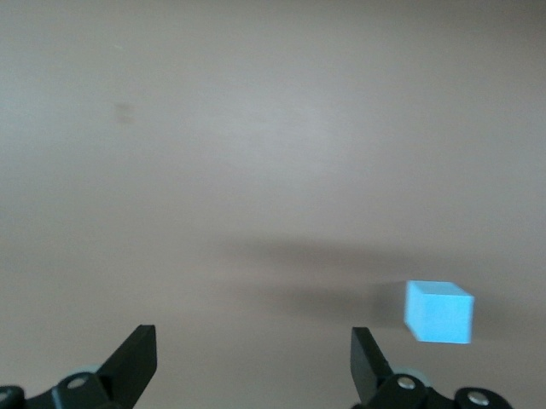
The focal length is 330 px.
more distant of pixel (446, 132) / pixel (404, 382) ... pixel (446, 132)
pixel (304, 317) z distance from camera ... 48.2 centimeters
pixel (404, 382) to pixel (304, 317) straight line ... 39.2 centimeters
